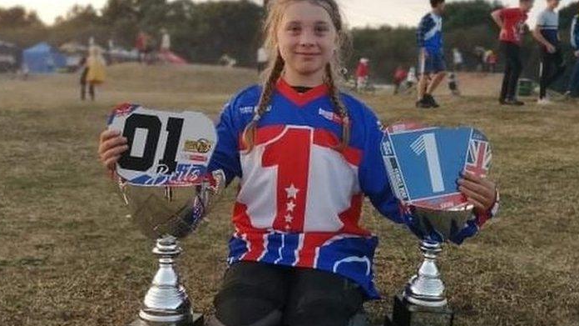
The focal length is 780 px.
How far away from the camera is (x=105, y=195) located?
207 inches

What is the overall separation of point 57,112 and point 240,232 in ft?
33.7

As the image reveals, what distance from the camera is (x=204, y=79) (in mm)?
34047

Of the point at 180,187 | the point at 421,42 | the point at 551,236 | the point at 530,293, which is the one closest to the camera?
the point at 180,187

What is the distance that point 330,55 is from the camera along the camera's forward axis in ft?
8.94

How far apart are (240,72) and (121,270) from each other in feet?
114

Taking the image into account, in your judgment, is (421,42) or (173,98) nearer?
(421,42)

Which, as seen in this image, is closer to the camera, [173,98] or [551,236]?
[551,236]

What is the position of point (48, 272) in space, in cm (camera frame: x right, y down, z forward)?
(-103, 47, 336)

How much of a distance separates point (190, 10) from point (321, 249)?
76156mm

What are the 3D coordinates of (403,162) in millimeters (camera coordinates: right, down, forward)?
(352, -3, 2411)

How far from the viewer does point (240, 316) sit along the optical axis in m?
2.39

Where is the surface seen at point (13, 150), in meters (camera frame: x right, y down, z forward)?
(-2.62, -0.12, 7.44)

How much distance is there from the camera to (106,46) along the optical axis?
66.0 m

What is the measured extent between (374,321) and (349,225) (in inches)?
17.4

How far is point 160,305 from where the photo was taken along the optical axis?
250 cm

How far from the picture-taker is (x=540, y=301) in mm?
3122

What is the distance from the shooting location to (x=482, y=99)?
12528 millimetres

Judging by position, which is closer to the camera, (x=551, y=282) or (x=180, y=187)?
(x=180, y=187)

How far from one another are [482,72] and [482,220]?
87.8 feet

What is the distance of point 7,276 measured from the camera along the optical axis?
3268mm

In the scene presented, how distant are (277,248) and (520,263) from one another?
1.57 meters

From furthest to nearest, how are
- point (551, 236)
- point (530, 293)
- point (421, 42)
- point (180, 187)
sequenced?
point (421, 42), point (551, 236), point (530, 293), point (180, 187)
